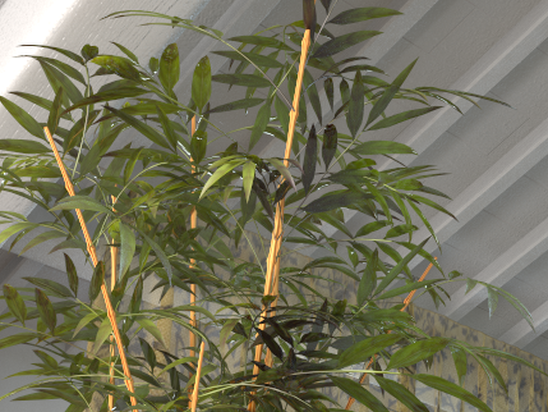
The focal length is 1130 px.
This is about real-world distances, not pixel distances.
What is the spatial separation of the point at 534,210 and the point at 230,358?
16.3ft

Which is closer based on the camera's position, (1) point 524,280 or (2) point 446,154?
(2) point 446,154

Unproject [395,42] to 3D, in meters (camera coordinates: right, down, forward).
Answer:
(0.38, -0.51, 3.60)

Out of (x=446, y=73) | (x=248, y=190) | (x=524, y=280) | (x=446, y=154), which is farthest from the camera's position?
(x=524, y=280)

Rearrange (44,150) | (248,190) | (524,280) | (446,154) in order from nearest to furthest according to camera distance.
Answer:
(248,190) → (44,150) → (446,154) → (524,280)

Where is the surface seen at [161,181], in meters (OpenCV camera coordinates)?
(-0.39, -0.09, 3.88)

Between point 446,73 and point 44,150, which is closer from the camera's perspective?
point 44,150

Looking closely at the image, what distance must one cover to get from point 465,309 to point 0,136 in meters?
2.44

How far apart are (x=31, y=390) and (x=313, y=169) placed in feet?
7.60

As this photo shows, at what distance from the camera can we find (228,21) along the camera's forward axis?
135 inches

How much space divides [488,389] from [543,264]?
4.70 meters

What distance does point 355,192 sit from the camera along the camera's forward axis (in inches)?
89.8

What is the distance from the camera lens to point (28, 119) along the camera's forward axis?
232 centimetres

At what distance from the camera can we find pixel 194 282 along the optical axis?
222 cm

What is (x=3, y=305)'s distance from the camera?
13.3 ft

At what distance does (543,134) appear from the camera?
4.07 m

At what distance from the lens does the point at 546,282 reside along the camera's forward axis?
15.7 feet

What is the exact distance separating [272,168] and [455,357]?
1.51 meters

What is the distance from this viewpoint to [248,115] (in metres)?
3.76

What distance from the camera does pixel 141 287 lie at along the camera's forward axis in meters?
2.08

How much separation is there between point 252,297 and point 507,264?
2.37 m

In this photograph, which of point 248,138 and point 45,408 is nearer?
point 248,138

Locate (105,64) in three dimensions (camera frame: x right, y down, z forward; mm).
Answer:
(-298, -249, 2000)
